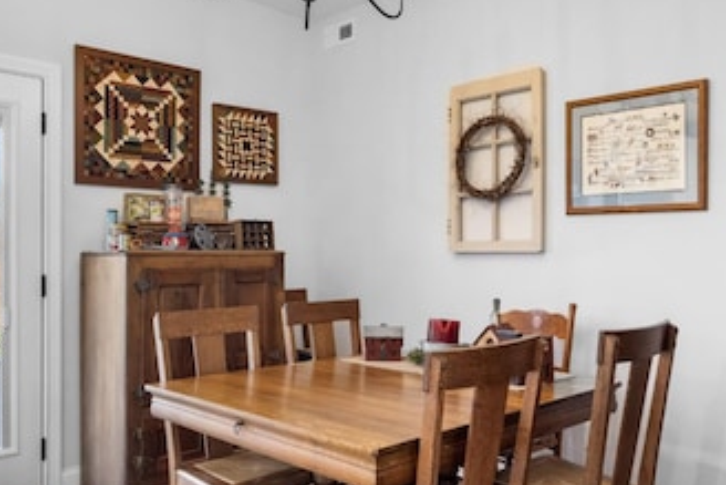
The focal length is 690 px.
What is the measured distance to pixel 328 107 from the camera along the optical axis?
4655mm

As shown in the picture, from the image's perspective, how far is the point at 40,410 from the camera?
11.6ft

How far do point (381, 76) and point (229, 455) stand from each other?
248 cm

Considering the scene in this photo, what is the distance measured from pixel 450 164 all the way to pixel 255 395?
6.56 feet

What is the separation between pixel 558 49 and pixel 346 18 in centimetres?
163

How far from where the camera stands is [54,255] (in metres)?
3.56

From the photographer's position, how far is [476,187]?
3749mm

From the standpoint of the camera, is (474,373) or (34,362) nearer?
(474,373)

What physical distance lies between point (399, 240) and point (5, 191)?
2.13 meters

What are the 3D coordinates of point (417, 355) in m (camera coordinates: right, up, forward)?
(0.23, -0.47, 2.83)

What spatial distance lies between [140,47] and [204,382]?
2178mm

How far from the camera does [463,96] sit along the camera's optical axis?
3798mm

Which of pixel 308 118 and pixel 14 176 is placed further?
pixel 308 118

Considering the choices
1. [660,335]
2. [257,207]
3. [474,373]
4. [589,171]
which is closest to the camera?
[474,373]

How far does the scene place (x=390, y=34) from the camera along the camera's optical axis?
424cm

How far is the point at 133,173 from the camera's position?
385 centimetres

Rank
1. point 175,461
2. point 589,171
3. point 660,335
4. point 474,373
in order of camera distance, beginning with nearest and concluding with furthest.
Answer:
1. point 474,373
2. point 660,335
3. point 175,461
4. point 589,171

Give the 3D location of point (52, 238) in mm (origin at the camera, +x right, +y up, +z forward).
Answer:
(-1588, 23, 3551)

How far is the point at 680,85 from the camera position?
9.70 feet

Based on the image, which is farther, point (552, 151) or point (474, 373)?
point (552, 151)

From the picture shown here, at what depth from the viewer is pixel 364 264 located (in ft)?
14.4

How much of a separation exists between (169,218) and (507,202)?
1818 millimetres

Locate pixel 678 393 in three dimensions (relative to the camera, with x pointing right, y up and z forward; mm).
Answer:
(1398, -666, 3001)
